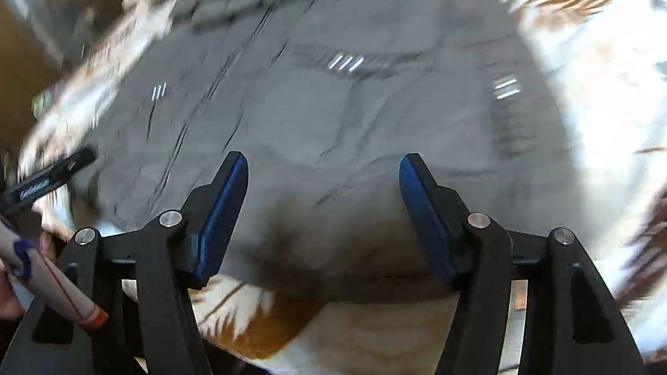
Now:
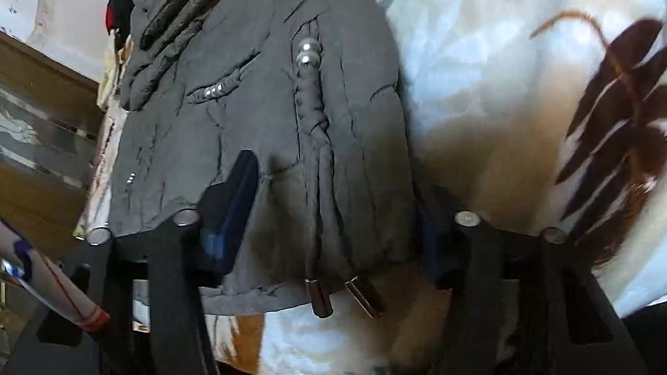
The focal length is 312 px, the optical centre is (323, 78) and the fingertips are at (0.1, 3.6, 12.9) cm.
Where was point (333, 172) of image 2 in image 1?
[527, 193]
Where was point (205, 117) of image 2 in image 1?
[325, 84]
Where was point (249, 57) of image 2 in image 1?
[408, 57]
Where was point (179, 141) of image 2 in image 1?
[273, 90]
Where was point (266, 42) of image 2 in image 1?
[438, 54]
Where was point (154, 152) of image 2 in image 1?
[219, 85]
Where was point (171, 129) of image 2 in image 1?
[259, 73]
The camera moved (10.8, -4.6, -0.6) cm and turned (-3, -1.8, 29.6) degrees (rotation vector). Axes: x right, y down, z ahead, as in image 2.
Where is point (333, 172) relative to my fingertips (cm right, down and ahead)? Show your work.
In image 1: (527, 193)
Lens distortion: too large to triangulate
Depth by eye ≈ 12.5 cm
Right of the camera = (x - centre x) * depth / focal length = (333 - 323) * 12.5 / 312 = 0.4 cm
Down from the camera = (y - centre y) * depth / focal length = (172 - 78) * 12.5 / 312 = 3.8 cm
From the fingertips = (right, down, depth) - fingertips = (0.4, 3.8, 12.5) - (0.1, 3.6, 12.9) = (0.3, 0.2, -0.4) cm
Between the fingers? yes
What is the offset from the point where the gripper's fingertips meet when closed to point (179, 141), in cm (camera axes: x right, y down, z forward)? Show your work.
In image 1: (273, 90)
Lens distortion: too large to triangulate
Depth by eye ≈ 25.9 cm
Right of the camera ≈ -13.1 cm
Down from the camera ≈ 5.7 cm
From the fingertips = (right, down, depth) - fingertips = (-13.1, 5.7, 25.9) - (0.1, 3.6, 12.9) = (-13.2, 2.1, 13.0) cm
Between the fingers? no
